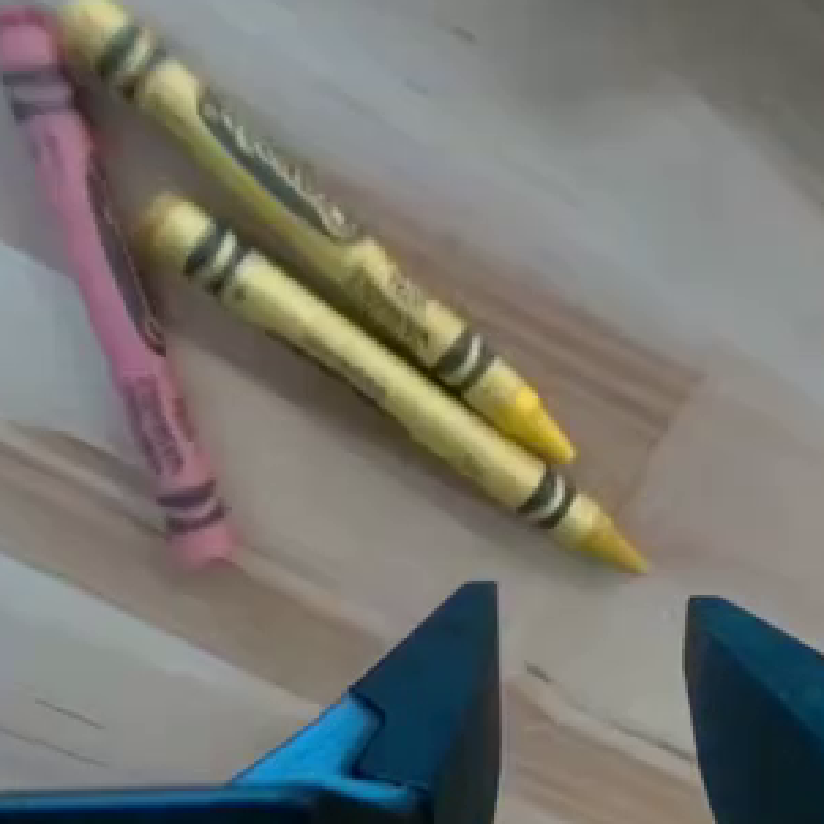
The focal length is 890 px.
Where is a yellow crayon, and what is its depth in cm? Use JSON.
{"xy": [192, 244], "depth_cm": 12.7}
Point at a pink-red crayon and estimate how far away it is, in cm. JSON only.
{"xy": [20, 28], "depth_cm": 12.0}
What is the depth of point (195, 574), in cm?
14.3
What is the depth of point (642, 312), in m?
0.142
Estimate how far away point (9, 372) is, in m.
0.132
